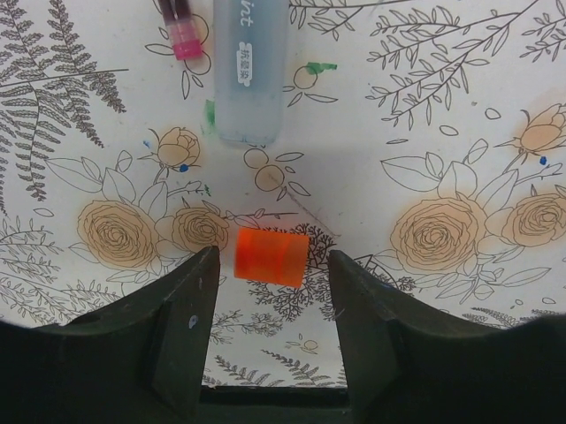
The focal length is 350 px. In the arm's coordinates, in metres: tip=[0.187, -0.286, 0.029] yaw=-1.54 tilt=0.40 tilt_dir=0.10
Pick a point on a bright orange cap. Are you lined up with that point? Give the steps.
Bright orange cap: at (270, 256)
Going straight down, the gripper lands at: (272, 257)
Offset right in the picture ≈ -0.001 m
Offset up in the picture ≈ 0.002 m
Picture right, in the arm's axes = (cos(yaw), sin(yaw)) = (cos(-1.54), sin(-1.54)) = (0.031, -1.000)
Picture up, in the arm's axes = (-sin(yaw), cos(yaw)) = (1.000, 0.031)
Move = offset right · picture right + offset up · picture up = -0.001 · (0.031, -1.000) + 0.002 · (1.000, 0.031) = (0.002, 0.001) m
New position = tip + move = (0.187, -0.286) + (0.002, 0.001) = (0.189, -0.285) m
Length of the move = √(0.002² + 0.001²) = 0.002 m
Lined up (within 0.02 m)? 0.002 < 0.02, so yes
